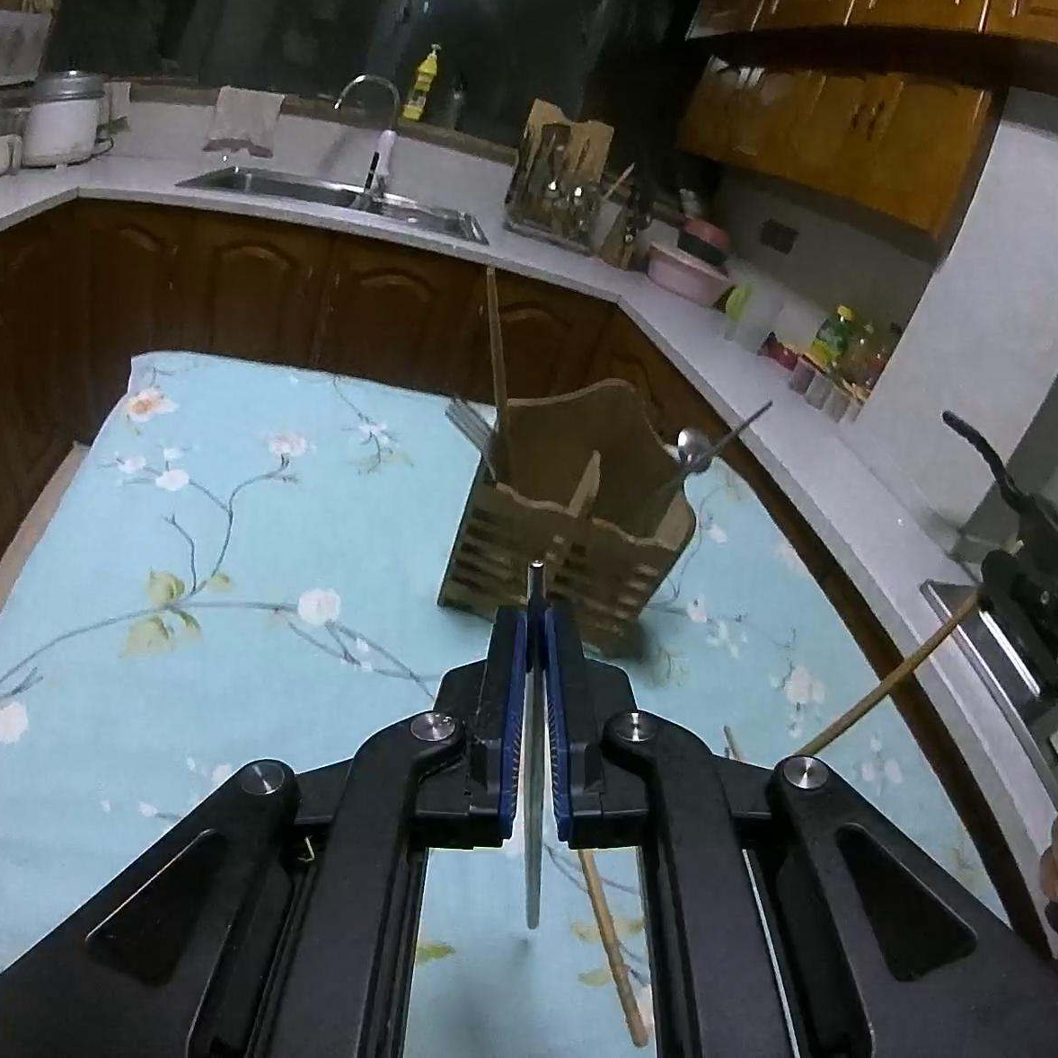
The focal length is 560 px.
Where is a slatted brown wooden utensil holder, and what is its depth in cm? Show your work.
Position in the image: (587, 455)
Opposite edges: (475, 475), (688, 540)
Apparent size = √((688 − 475)² + (540 − 475)²) = 223 px
Physical size ≈ 14.5 cm
Depth = focal length × physical size / apparent size = 560 × 14.5 / 223 = 36.4 cm
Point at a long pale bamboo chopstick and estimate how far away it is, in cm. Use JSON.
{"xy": [587, 861], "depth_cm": 26.7}
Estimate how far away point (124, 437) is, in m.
0.40
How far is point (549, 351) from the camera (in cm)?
140.5
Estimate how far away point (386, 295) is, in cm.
123.1
